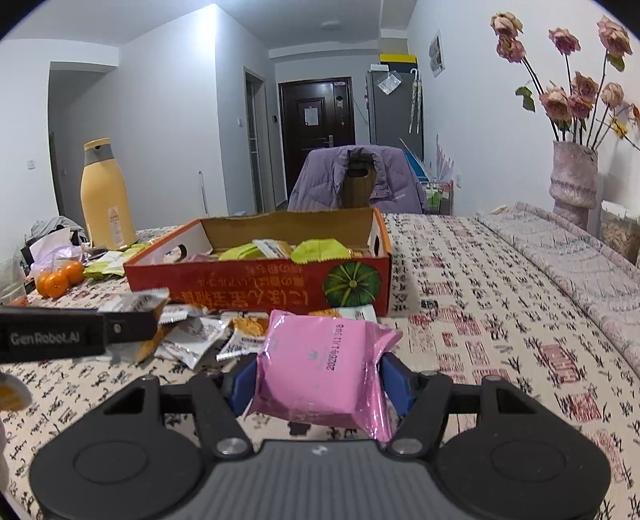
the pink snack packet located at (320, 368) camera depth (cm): 13.0
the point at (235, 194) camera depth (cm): 300.1
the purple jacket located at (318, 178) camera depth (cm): 125.0
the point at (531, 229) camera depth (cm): 56.3
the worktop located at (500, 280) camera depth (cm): 37.2
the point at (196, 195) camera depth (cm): 278.0
